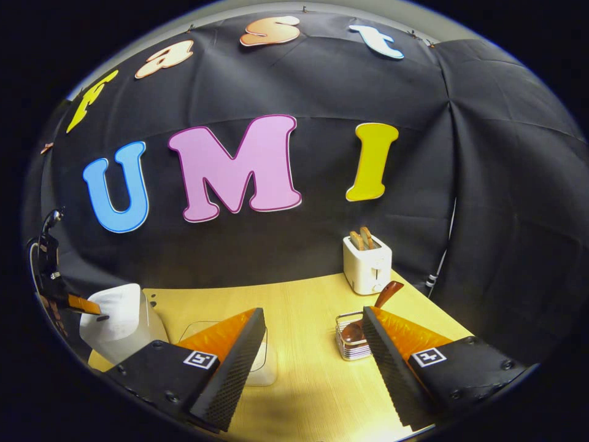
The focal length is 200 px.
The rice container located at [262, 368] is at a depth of 30.4 centimeters.
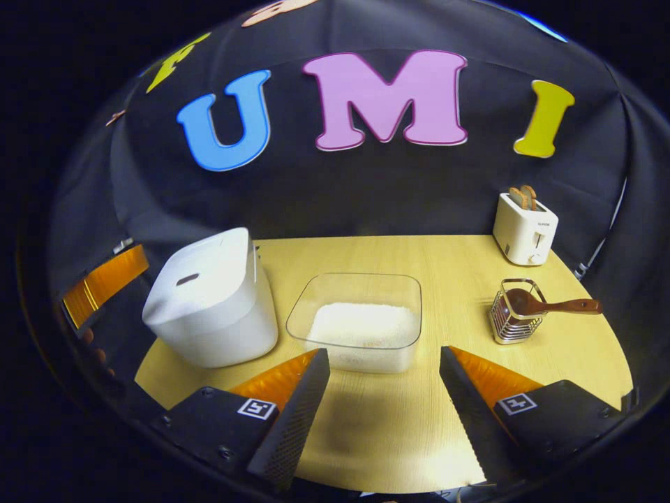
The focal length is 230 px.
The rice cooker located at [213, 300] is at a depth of 25.9 centimeters.
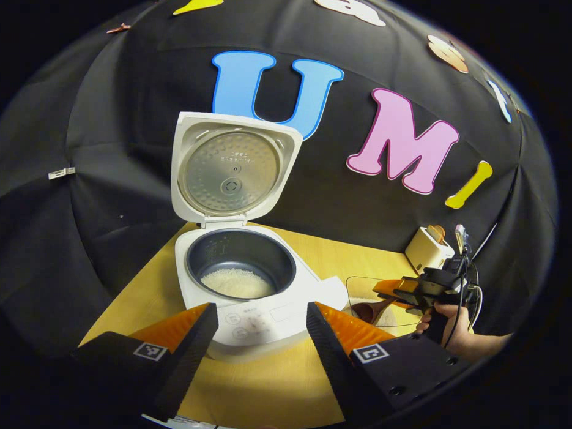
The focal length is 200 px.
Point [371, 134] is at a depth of 45.8 centimeters.
